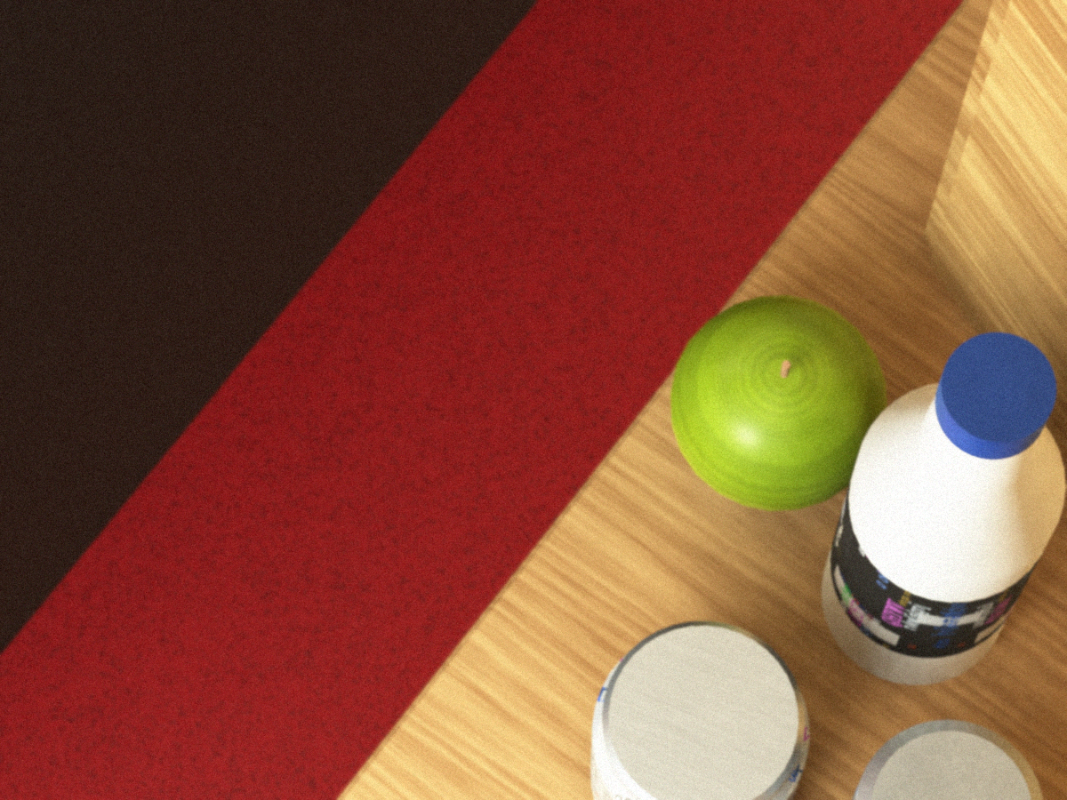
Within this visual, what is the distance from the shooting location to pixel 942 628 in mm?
1057

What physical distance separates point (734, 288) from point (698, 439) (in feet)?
3.276

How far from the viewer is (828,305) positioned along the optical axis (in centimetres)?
117.3

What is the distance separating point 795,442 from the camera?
1099 mm

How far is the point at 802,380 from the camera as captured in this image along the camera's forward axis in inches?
43.27

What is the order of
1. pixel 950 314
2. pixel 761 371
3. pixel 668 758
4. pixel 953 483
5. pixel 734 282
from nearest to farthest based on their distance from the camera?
pixel 953 483
pixel 668 758
pixel 761 371
pixel 950 314
pixel 734 282

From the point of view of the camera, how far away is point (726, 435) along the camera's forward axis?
1.103 metres

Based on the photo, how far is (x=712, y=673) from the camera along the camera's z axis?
104.1 centimetres

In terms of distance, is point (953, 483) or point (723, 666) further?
point (723, 666)

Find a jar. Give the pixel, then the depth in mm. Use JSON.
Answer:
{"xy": [699, 719], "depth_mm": 1037}

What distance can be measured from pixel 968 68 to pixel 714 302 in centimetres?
90.8

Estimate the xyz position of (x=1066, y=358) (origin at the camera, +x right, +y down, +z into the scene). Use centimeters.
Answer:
(16.5, -1.3, 109.7)

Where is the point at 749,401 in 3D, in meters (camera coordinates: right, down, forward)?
(0.067, 0.000, 1.099)

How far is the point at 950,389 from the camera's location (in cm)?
92.3

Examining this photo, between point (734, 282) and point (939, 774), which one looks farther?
point (734, 282)

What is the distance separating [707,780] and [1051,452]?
14.0 cm

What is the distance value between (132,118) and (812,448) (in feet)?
2.121

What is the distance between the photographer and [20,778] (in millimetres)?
2023
